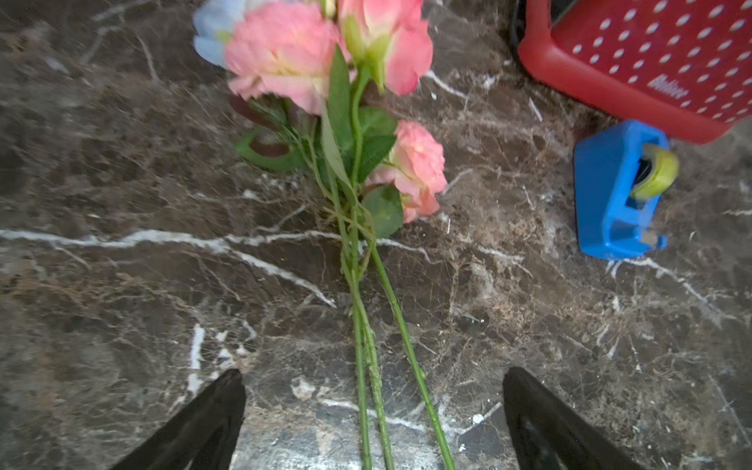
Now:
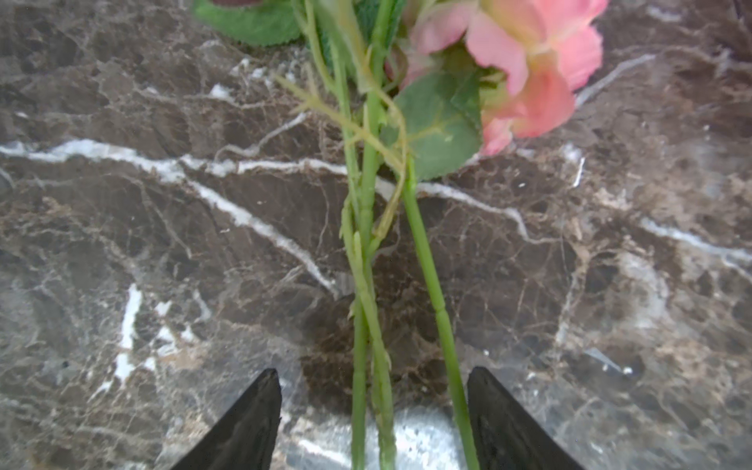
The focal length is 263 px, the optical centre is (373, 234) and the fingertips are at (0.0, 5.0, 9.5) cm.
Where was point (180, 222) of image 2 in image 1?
[229, 278]
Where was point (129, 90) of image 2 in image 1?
[183, 195]
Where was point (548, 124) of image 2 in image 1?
[431, 210]
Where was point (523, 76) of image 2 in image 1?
[417, 194]
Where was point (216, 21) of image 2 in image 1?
[249, 156]
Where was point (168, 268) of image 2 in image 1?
[223, 309]
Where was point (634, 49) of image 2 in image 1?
[464, 166]
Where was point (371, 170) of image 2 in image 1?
[352, 237]
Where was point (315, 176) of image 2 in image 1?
[315, 240]
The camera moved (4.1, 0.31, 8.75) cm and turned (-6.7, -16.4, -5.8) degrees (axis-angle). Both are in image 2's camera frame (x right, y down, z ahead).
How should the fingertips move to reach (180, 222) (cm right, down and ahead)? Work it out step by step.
Match in image 1: (229, 278)
Lens distortion: small
With the camera's turn undone = (229, 278) rotated by (6.7, 16.4, 5.8) degrees = (315, 234)
Disparity in x = 315 - 180 = 135 px
Pixels from centre = 315 - 373 = -58 px
Depth = (focal length * move right - pixels from centre * move ahead) / disparity = (263 * 4.1 - (-58) * 8.75) / 135 = (1078.3 - (-507.5)) / 135 = 1585.8 / 135 = 11.7 cm
Right of the camera = (x - centre x) * depth / focal length = (180 - 373) * 11.7 / 263 = -8.6 cm
Down from the camera = (y - centre y) * depth / focal length = (222 - 234) * 11.7 / 263 = -0.5 cm
From the fingertips = (right, down, depth) - fingertips = (-8.6, -0.5, 11.7) - (0.0, 5.0, 9.5) = (-8.6, -5.5, 2.2) cm
Between the fingers? no
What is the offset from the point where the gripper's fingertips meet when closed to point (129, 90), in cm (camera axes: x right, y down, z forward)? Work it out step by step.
Match in image 1: (183, 195)
Lens distortion: small
With the camera's turn undone = (183, 195) rotated by (6.7, 16.4, 5.8) degrees = (282, 157)
Disparity in x = 282 - 129 = 153 px
Pixels from centre = 282 - 373 = -91 px
Depth = (focal length * move right - pixels from centre * move ahead) / disparity = (263 * 4.1 - (-91) * 8.75) / 153 = (1078.3 - (-796.25)) / 153 = 1874.55 / 153 = 12.3 cm
Right of the camera: about -11.4 cm
Down from the camera: about -6.3 cm
From the fingertips = (right, down, depth) - fingertips = (-11.4, -6.3, 12.3) - (0.0, 5.0, 9.5) = (-11.4, -11.3, 2.8) cm
Between the fingers? no
